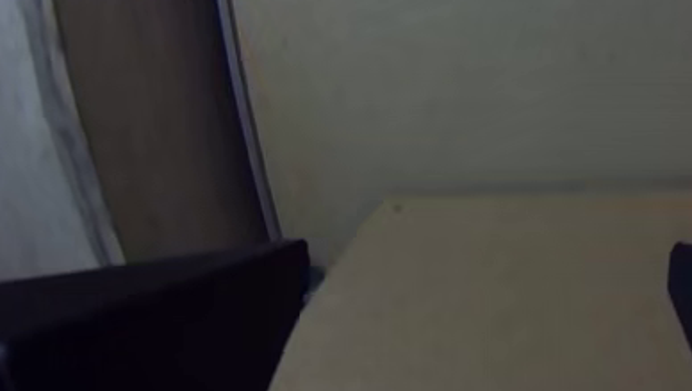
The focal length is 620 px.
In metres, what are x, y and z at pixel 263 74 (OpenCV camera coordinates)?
(-0.098, -0.136, 0.700)

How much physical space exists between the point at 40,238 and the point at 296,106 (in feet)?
1.132

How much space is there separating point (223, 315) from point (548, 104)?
1.837ft

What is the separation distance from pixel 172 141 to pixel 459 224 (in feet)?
1.075

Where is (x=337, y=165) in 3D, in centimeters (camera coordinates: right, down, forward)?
(-0.9, -3.5, 71.3)

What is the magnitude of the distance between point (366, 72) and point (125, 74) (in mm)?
258

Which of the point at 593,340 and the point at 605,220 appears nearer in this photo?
the point at 593,340

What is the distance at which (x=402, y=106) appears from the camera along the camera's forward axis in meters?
0.651

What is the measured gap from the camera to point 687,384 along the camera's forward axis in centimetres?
31.9

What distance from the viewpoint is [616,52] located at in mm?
538

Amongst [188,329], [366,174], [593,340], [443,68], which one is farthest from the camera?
[366,174]

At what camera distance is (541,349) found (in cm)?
38.8

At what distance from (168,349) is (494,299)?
0.408 m

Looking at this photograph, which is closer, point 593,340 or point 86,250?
point 593,340

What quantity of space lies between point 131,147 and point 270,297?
0.571 m

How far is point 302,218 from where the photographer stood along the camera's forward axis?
0.767 m

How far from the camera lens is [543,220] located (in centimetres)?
54.6

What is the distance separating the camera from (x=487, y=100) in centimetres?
61.0

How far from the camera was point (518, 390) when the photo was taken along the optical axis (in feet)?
1.184

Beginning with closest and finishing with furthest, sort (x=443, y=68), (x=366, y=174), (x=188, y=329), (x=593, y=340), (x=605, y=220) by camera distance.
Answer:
(x=188, y=329), (x=593, y=340), (x=605, y=220), (x=443, y=68), (x=366, y=174)

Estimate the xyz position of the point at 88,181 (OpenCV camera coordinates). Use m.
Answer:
(-0.259, -0.006, 0.580)

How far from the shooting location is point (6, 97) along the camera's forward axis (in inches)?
22.81
